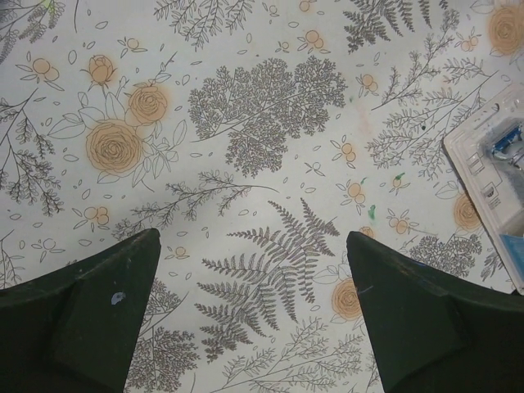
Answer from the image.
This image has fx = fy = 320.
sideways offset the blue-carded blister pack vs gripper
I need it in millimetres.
222 right
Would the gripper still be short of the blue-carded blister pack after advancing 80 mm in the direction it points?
yes
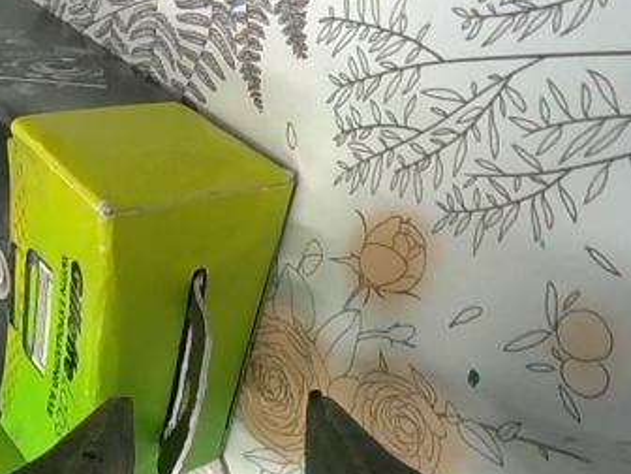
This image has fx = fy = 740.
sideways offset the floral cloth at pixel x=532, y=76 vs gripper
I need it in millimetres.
54 right
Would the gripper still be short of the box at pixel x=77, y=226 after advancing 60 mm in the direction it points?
no
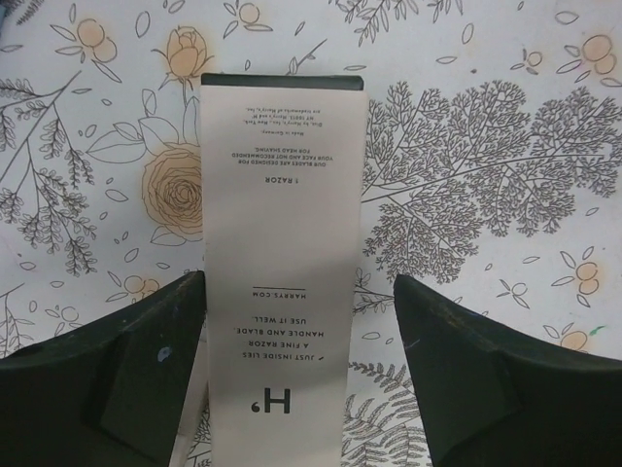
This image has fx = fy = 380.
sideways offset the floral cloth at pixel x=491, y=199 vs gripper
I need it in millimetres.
84 right
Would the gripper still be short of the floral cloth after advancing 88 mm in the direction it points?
no
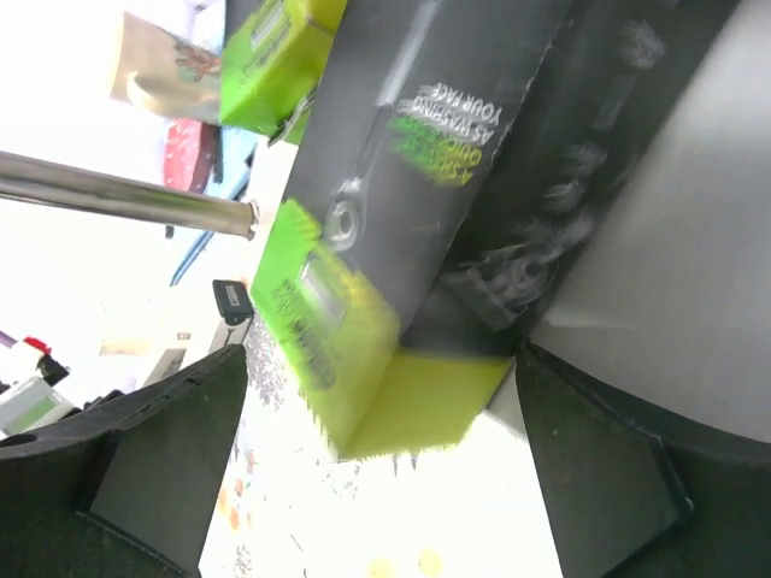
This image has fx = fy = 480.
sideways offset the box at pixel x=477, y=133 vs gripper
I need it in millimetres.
23 right
